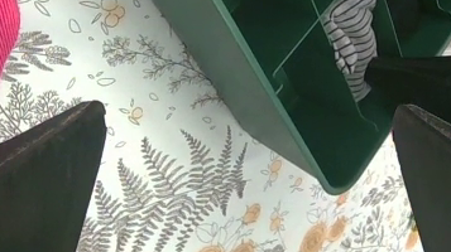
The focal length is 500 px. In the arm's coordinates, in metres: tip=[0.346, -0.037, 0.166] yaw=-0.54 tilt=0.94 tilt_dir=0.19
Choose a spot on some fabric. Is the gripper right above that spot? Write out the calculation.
Fabric: pixel (348, 20)
Where the gripper would land: (41, 27)
Error right in the image ≈ 0.178 m
Error up in the image ≈ -0.017 m
Image right, in the arm's axes = (cos(yaw), sin(yaw)) = (cos(-0.54), sin(-0.54)) = (0.858, -0.514)
Image up, in the arm's axes = (-sin(yaw), cos(yaw)) = (0.514, 0.858)
Move = error right * image right + error up * image up = 0.178 * (0.858, -0.514) + (-0.017) * (0.514, 0.858) = (0.144, -0.106) m
Goal = tip + move = (0.346, -0.037) + (0.144, -0.106) = (0.490, -0.143) m
Length of the move = sqrt(0.144^2 + (-0.106)^2) = 0.179 m
Lined up (within 0.02 m)? 0.179 >= 0.02, so no
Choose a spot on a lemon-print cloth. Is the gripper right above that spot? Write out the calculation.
Lemon-print cloth: pixel (214, 247)
Where the gripper would land: (41, 27)
Error right in the image ≈ 0.113 m
Error up in the image ≈ -0.200 m
Image right, in the arm's axes = (cos(yaw), sin(yaw)) = (cos(-0.54), sin(-0.54)) = (0.858, -0.514)
Image up, in the arm's axes = (-sin(yaw), cos(yaw)) = (0.514, 0.858)
Move = error right * image right + error up * image up = 0.113 * (0.858, -0.514) + (-0.200) * (0.514, 0.858) = (-0.006, -0.230) m
Goal = tip + move = (0.346, -0.037) + (-0.006, -0.230) = (0.340, -0.267) m
Length of the move = sqrt((-0.006)^2 + (-0.230)^2) = 0.230 m
Lined up (within 0.02 m)? 0.230 >= 0.02, so no
